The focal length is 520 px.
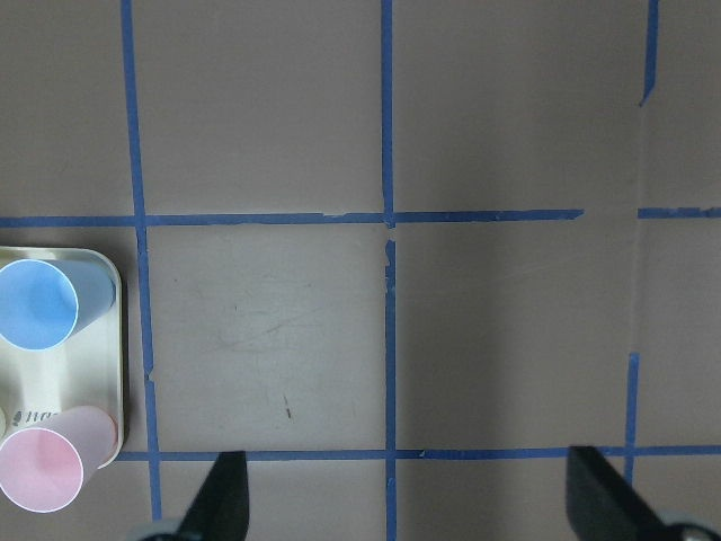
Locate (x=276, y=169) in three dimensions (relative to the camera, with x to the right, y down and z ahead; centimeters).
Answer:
(-8.3, -9.9, 49.9)

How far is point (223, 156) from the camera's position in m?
0.499

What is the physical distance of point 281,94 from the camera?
49.1cm

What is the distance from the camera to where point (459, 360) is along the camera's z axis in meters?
0.518

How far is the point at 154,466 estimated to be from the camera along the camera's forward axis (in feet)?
1.750

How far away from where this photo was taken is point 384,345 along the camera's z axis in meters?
0.517

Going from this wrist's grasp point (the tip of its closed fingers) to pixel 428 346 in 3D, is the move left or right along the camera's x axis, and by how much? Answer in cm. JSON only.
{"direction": "right", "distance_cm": 5.2}

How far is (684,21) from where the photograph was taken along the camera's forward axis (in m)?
0.479

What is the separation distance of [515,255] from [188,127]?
335 millimetres

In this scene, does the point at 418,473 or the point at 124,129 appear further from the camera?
the point at 418,473

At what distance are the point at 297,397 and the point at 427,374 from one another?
5.18 inches

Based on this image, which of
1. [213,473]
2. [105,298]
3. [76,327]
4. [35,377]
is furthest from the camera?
[35,377]

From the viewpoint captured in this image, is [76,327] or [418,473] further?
[418,473]

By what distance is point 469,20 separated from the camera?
0.482 m

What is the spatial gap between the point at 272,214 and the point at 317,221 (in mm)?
44

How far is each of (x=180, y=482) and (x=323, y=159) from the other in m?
0.359

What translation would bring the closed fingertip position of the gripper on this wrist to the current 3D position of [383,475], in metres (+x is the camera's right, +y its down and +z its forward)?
(0.008, 0.149, 0.372)

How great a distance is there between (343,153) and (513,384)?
0.282 m

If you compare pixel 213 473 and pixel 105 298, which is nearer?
pixel 213 473

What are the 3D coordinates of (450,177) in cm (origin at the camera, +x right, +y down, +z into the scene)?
(8.2, -9.1, 49.8)

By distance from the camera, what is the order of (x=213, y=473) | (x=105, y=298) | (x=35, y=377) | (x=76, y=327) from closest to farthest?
1. (x=213, y=473)
2. (x=76, y=327)
3. (x=105, y=298)
4. (x=35, y=377)

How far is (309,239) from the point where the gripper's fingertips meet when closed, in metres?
0.364

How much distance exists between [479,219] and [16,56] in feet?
1.525

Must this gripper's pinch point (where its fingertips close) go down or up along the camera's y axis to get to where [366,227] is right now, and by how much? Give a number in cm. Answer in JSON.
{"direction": "up", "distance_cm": 10.1}

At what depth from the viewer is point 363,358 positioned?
51.9 cm

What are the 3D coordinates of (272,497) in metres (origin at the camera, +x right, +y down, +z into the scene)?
(-0.094, 0.231, 0.536)

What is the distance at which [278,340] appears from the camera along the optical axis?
51.8 cm
